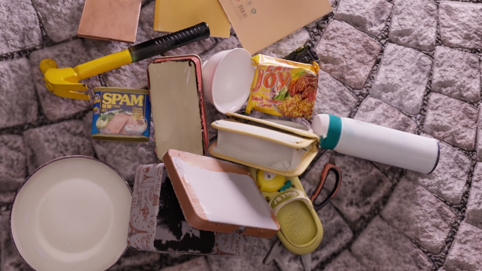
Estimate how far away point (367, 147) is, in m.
0.946
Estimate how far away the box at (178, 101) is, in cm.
89.3
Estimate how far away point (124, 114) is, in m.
0.896
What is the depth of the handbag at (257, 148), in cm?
92.1
